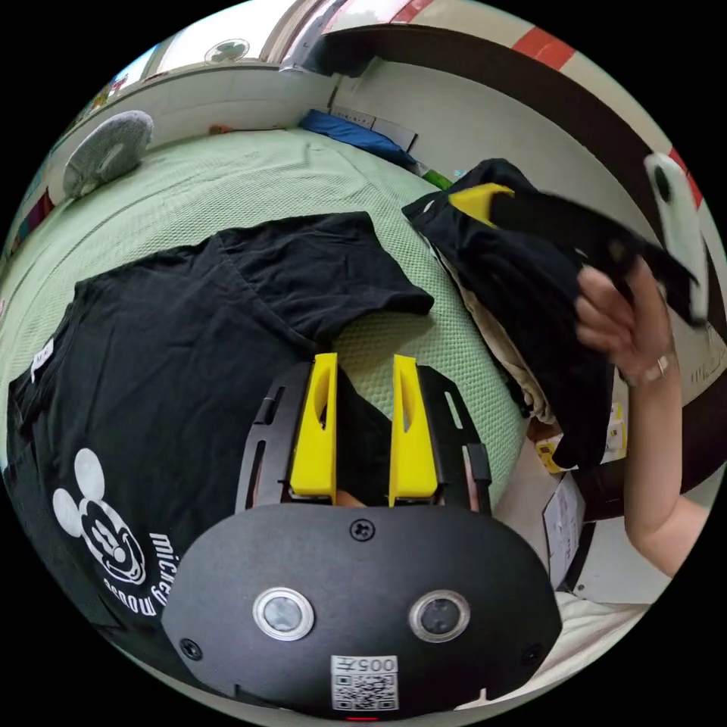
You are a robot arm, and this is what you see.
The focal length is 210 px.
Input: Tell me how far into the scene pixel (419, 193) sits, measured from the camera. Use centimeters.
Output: Around 52.5 cm
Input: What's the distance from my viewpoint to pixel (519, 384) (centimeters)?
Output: Around 25.5 cm
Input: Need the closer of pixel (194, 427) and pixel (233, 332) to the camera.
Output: Pixel (194, 427)
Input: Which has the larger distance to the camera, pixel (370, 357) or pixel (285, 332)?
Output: Pixel (370, 357)
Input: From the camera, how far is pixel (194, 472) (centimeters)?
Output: Around 11.4 cm
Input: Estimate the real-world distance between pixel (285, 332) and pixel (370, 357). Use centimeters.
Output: Around 8.3 cm
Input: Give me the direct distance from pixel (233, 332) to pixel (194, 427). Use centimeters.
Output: Around 8.2 cm
